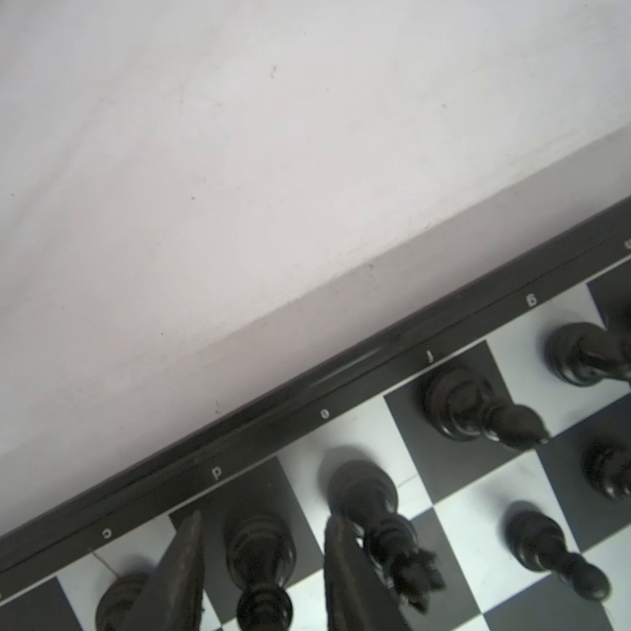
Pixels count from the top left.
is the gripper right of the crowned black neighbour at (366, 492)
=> no
